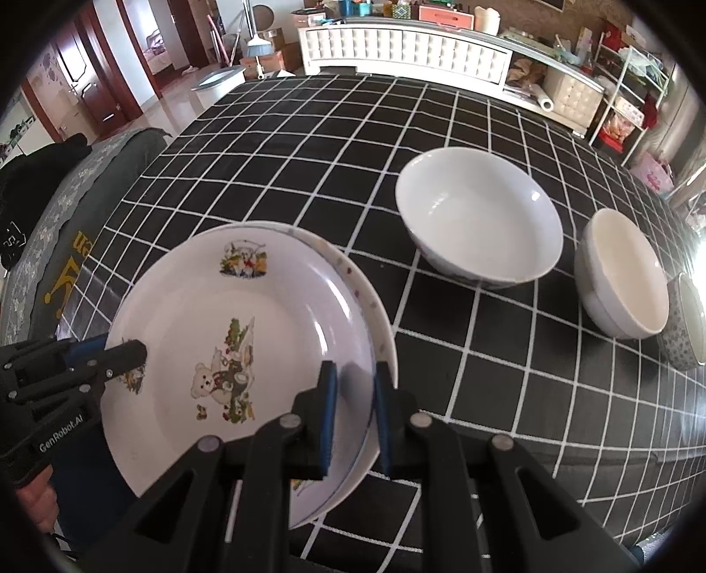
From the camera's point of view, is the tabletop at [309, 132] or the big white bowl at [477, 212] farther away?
The tabletop.

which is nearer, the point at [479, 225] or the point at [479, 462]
The point at [479, 462].

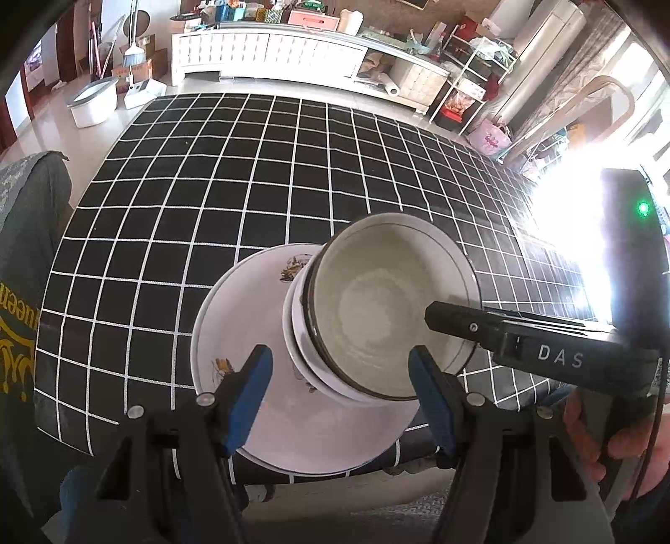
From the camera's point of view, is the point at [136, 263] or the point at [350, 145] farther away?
The point at [350, 145].

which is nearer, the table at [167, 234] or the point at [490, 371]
The table at [167, 234].

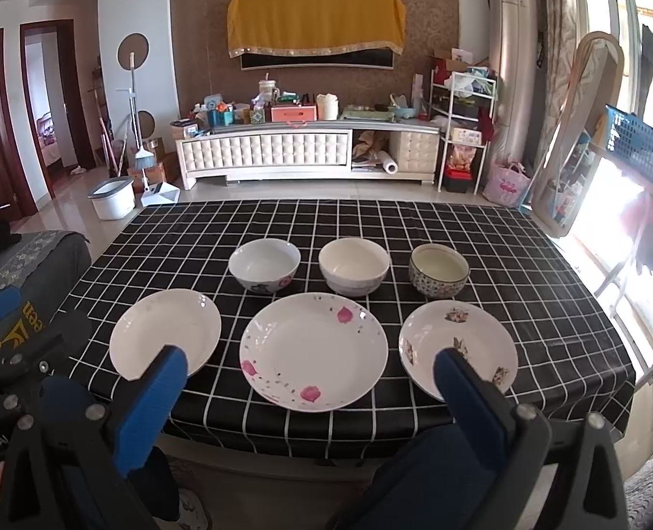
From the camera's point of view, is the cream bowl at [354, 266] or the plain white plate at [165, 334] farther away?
The cream bowl.

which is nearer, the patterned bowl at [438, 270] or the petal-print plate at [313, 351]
The petal-print plate.

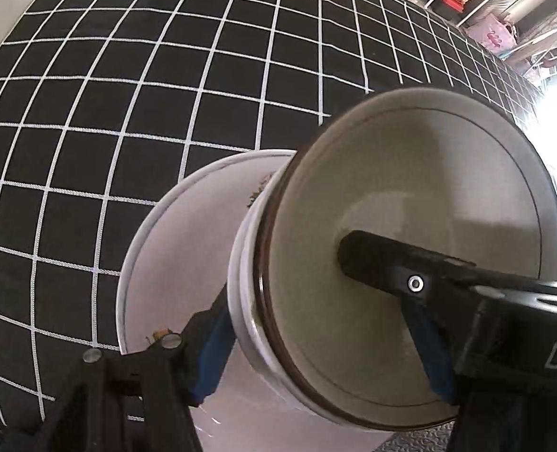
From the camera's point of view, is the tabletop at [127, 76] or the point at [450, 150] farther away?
The tabletop at [127, 76].

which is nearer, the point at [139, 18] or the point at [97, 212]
The point at [97, 212].

